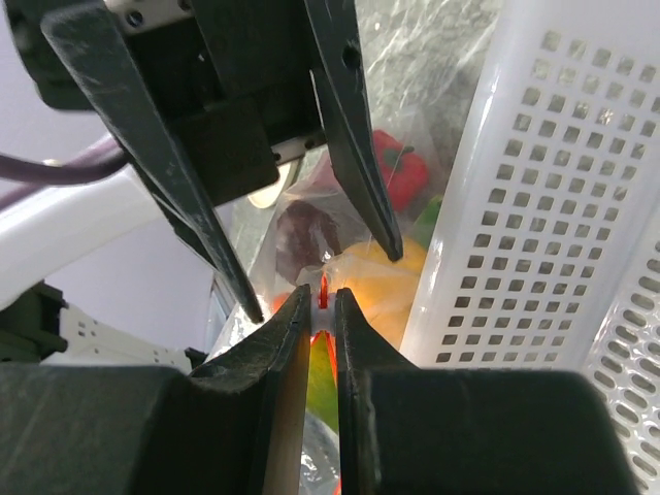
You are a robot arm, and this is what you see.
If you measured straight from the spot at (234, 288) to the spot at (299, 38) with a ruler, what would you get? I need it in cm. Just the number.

10.3

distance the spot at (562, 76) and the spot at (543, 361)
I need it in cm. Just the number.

14.9

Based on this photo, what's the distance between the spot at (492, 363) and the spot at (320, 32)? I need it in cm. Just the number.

17.9

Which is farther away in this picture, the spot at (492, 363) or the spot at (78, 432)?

spot at (492, 363)

